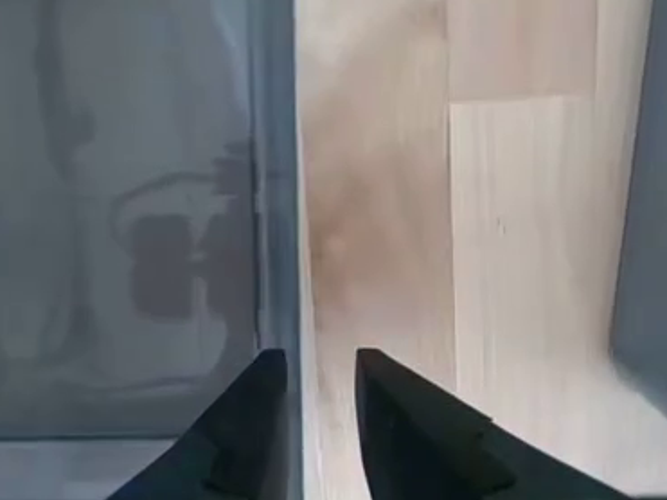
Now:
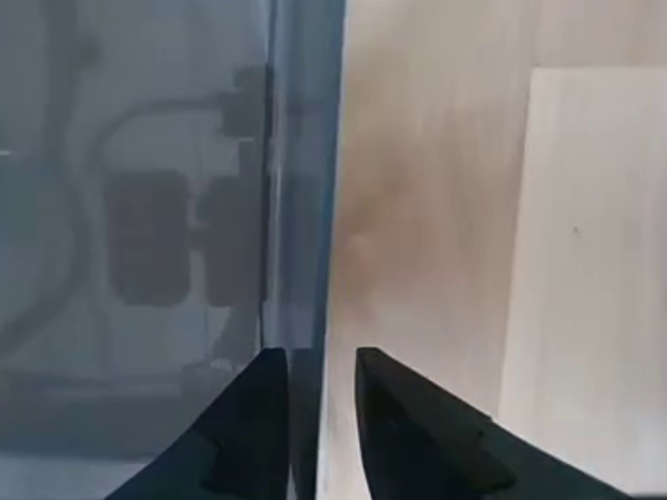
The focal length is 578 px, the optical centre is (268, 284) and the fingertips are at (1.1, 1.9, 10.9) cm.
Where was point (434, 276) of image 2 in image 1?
[393, 269]
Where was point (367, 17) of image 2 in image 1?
[320, 74]
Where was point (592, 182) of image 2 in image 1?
[505, 186]
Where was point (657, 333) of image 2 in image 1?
[572, 302]
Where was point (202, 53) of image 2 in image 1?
[197, 130]
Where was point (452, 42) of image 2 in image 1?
[387, 88]
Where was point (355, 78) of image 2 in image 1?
[314, 119]
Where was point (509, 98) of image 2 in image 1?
[435, 126]
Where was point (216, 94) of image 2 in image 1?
[210, 162]
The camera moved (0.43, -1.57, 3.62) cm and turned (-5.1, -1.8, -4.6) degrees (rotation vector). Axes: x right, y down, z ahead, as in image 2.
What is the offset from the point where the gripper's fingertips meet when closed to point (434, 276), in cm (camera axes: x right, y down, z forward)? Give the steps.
Match in image 1: (393, 269)
Lens distortion: small
Without the rotation = (393, 269) rotated by (5.1, 1.8, 4.6) degrees = (416, 228)
Disparity in y = 228 - 276 = -48 px
Pixels from centre = 228 - 284 = -56 px
Depth = (focal length × move down - pixels from centre × move ahead) / disparity = (578 × (-1.57) - (-56) × 3.62) / (-48) = (-907.46 - (-202.72)) / (-48) = -704.74 / (-48) = 14.7 cm
Right of the camera = (x - centre x) × depth / focal length = (434 - 268) × 14.7 / 578 = 4.2 cm
Down from the camera = (y - centre y) × depth / focal length = (276 - 284) × 14.7 / 578 = -0.2 cm
From the fingertips = (right, down, depth) - fingertips = (4.2, -0.2, 14.7) - (1.1, 1.9, 10.9) = (3.1, -2.1, 3.8) cm
Would closing now pinch that exact spot? no
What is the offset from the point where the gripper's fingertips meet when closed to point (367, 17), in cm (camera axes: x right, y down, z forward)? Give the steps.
Match in image 1: (320, 74)
Lens distortion: small
Without the rotation = (320, 74) rotated by (5.1, 1.8, 4.6) degrees = (360, 19)
Disparity in x = 360 - 367 = -7 px, too small to triangulate
Depth by eye ≈ 13.7 cm
Right of the camera = (x - centre x) × depth / focal length = (367 - 268) × 13.7 / 578 = 2.3 cm
Down from the camera = (y - centre y) × depth / focal length = (17 - 284) × 13.7 / 578 = -6.3 cm
From the fingertips = (right, down, depth) - fingertips = (2.3, -6.3, 13.7) - (1.1, 1.9, 10.9) = (1.2, -8.2, 2.8) cm
Would closing now pinch that exact spot? no
